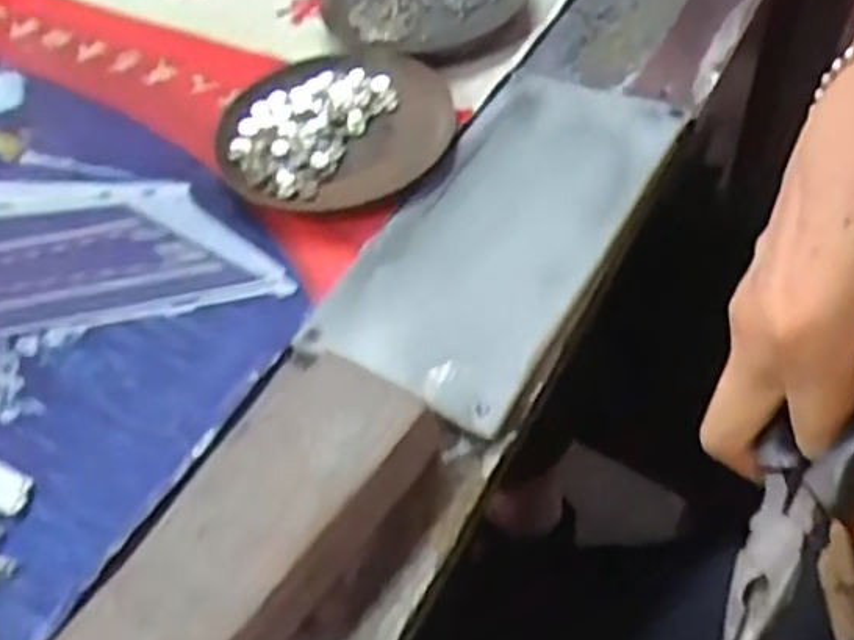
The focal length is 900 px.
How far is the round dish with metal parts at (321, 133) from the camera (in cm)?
43.6
